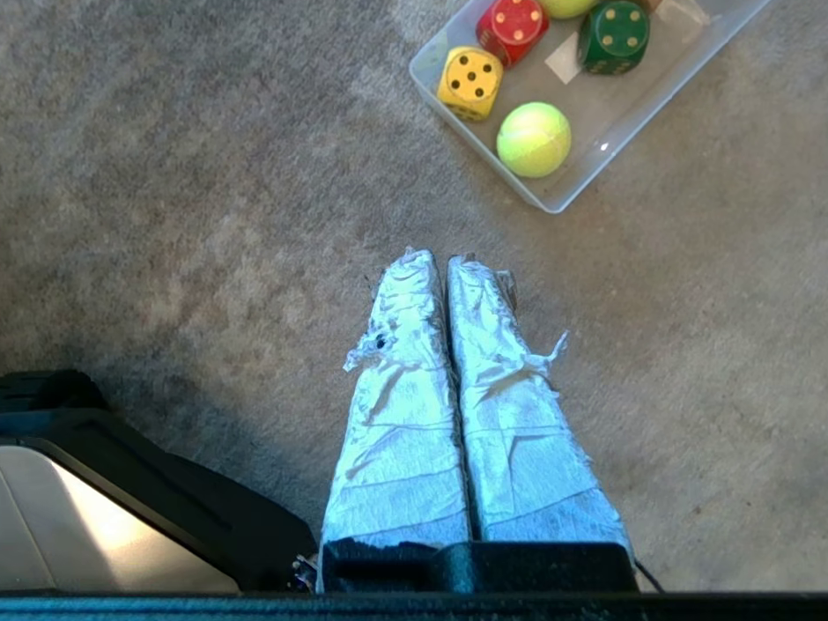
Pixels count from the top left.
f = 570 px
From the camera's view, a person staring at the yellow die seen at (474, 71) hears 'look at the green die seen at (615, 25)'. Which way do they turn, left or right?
Right
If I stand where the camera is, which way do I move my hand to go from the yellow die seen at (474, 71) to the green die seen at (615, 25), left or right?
Right
